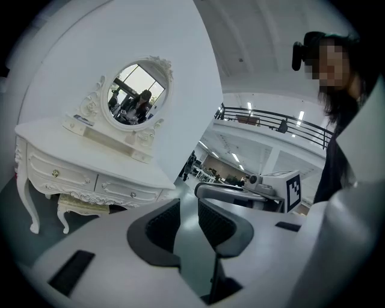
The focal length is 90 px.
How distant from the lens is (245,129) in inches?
105.62

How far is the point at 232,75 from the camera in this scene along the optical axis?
11.517ft

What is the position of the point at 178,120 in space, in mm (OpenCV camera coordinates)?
(-140, -338, 902)

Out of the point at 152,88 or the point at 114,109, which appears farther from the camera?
the point at 152,88

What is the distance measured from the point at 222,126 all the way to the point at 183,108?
2.916m

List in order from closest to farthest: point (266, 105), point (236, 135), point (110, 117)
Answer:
point (110, 117)
point (236, 135)
point (266, 105)

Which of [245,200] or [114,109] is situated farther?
[114,109]

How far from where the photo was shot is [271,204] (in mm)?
101

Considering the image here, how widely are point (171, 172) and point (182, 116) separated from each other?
26.65 inches

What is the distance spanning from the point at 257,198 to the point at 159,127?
33.34 inches

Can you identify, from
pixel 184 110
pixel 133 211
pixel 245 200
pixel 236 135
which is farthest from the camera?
pixel 236 135

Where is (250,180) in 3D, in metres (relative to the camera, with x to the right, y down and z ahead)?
(0.121, 0.056, 0.164)

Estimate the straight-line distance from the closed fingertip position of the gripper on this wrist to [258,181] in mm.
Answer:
123

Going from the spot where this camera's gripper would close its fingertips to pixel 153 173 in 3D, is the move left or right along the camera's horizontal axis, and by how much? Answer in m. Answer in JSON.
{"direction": "left", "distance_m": 0.294}

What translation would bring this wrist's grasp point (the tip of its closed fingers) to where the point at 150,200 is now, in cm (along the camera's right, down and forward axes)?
(-27.2, 24.8, 40.6)

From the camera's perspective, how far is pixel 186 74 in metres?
0.735

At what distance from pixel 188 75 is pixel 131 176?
3.308ft

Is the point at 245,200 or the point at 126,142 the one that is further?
the point at 126,142

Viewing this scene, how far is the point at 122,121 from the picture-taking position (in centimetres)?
60.5

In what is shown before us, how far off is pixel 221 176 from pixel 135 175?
5454mm

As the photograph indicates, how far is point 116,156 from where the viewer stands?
50.5 cm

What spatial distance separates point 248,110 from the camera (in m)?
3.007

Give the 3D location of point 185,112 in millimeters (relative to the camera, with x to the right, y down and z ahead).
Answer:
(-67, -433, 920)

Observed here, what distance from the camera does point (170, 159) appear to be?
102.7 cm

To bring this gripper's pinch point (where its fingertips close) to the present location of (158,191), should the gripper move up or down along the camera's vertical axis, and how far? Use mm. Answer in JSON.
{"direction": "down", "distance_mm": 191}

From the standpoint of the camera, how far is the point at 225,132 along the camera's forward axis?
3.279 metres

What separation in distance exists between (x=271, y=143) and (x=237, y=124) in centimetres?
133.3
